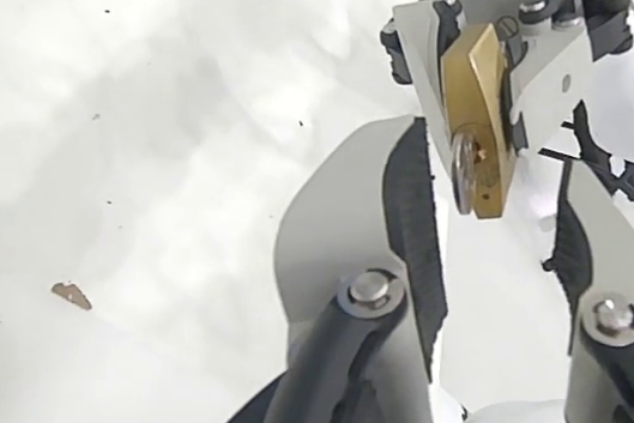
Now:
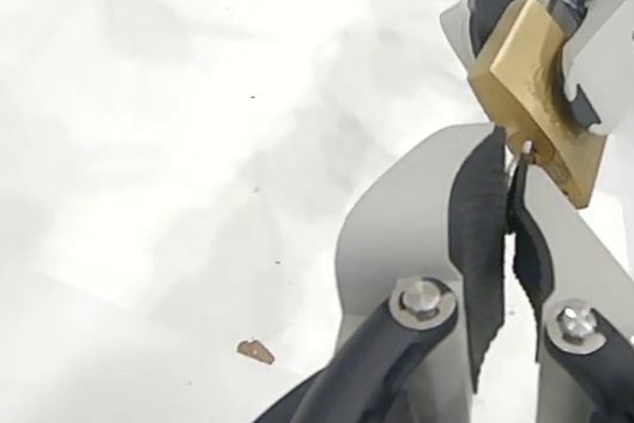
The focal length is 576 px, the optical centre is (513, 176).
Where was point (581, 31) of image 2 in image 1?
[525, 65]
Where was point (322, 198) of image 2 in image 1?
[167, 141]
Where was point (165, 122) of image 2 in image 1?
[3, 15]
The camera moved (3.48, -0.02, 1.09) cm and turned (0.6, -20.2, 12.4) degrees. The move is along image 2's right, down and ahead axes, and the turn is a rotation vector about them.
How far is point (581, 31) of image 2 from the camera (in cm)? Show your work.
In image 1: (525, 65)
Lens distortion: small
Without the rotation = (525, 65) rotated by (-0.6, 20.2, -12.4) degrees = (711, 41)
Shift in x = 711 - 581 = 130 px
Pixels from centre = 711 - 513 = 198 px
Depth = (focal length × move right - pixels from centre × move ahead) / shift = (576 × 3.48 - 198 × 1.09) / 130 = (2004.48 - 215.82) / 130 = 1788.66 / 130 = 13.8 cm
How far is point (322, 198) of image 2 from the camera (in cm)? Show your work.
In image 1: (167, 141)
Lens distortion: too large to triangulate
Depth by eye ≈ 27.8 cm
